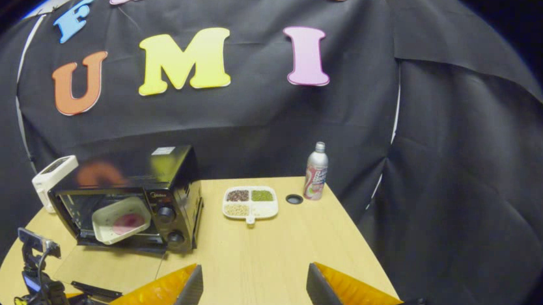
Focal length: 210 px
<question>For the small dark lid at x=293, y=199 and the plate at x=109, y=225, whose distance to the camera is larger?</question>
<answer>The more distant is the small dark lid.</answer>
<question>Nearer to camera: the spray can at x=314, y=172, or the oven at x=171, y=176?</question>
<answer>That would be the oven.</answer>
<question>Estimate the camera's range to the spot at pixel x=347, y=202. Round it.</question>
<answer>Approximately 98 cm.</answer>
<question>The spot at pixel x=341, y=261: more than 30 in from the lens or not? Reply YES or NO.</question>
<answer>NO</answer>
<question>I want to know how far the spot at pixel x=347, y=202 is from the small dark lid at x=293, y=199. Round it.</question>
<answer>They're about 49 cm apart.</answer>
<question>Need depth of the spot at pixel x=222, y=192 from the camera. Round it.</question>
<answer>It's 65 cm away.</answer>
